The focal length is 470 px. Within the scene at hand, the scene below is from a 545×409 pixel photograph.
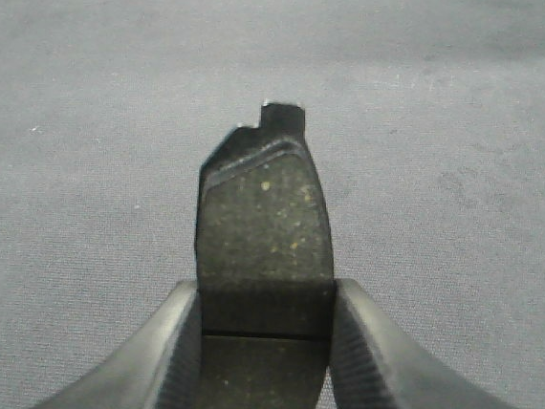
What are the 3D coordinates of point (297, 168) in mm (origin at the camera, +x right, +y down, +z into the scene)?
(6, -9, 118)

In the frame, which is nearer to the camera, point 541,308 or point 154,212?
point 541,308

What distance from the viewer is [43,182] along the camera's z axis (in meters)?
0.441

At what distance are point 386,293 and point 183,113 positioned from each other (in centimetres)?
29.4

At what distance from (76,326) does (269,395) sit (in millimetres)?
257

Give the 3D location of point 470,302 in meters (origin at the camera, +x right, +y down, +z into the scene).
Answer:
(0.137, 0.068, 0.332)

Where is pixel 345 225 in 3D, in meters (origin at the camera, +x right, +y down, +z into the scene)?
(0.059, 0.017, 0.386)

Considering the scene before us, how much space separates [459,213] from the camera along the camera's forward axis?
1.278 feet

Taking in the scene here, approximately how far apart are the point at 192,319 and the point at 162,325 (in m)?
0.012

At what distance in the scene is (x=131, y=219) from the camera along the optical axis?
0.402 meters

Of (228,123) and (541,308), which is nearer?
(541,308)

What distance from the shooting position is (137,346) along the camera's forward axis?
86 mm

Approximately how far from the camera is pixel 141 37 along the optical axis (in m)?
0.637

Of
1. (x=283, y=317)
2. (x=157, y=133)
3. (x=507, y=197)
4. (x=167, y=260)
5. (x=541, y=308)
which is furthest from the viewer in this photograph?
(x=157, y=133)

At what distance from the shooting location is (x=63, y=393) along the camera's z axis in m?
0.071

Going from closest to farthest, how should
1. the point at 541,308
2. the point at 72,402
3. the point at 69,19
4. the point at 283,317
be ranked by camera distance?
the point at 72,402 < the point at 283,317 < the point at 541,308 < the point at 69,19

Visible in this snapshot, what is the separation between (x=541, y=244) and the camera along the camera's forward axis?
0.364 m

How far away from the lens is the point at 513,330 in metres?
0.316

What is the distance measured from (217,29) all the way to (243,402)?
60.6 centimetres

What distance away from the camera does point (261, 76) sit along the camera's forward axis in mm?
554

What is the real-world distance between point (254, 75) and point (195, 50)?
104mm

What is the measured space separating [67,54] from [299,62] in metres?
0.302

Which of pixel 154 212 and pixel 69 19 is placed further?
pixel 69 19
